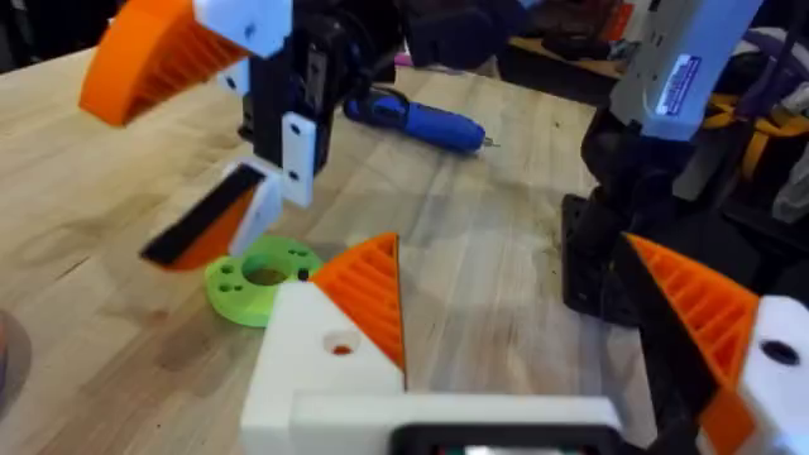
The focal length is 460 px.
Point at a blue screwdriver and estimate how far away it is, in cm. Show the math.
Pixel: (383, 109)
Endpoints: (414, 137), (424, 105)
Size in the image = √((424 − 414)² + (137 − 105)²) = 34 px
Physical size ≈ 4.3 cm
Distance from the camera = focal length × physical size ÷ size in the image = 460 × 4.3 ÷ 34 = 58.2 cm
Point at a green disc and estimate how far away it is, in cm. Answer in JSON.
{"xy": [245, 277], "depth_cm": 37.0}
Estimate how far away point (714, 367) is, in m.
0.112
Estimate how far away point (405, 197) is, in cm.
51.3
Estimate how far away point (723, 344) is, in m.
0.116
